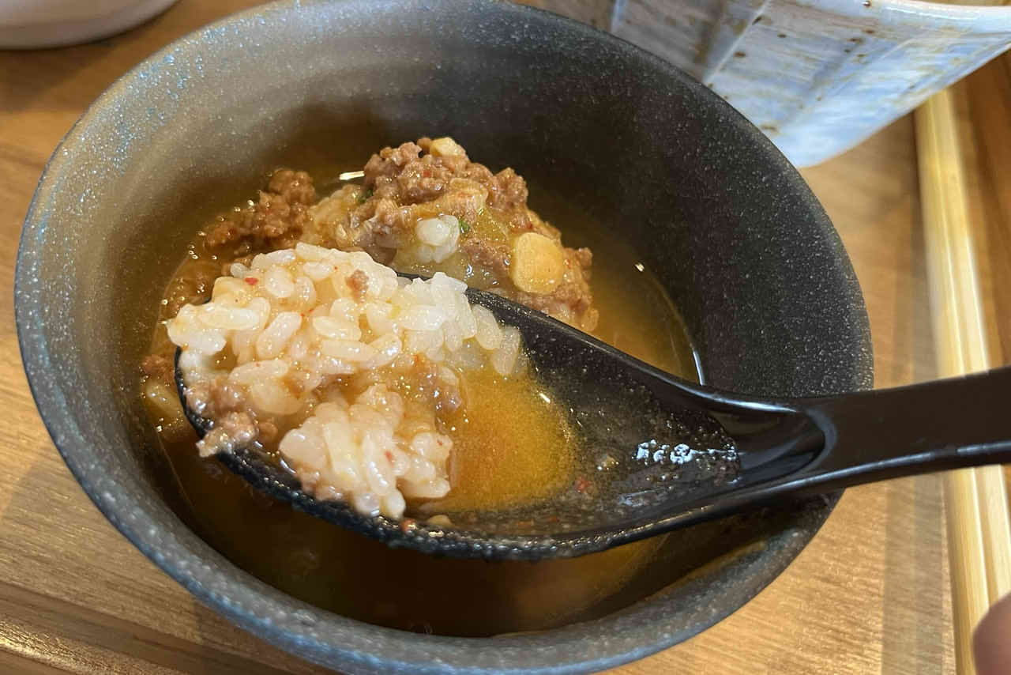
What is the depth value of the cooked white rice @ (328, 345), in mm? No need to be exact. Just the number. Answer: 111
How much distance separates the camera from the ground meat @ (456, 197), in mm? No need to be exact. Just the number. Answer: 138
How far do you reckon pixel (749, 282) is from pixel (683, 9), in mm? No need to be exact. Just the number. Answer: 46
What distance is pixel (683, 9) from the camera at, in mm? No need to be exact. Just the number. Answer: 146
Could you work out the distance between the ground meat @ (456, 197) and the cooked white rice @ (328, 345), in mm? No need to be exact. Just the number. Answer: 37
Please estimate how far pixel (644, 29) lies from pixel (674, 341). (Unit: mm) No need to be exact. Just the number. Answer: 53
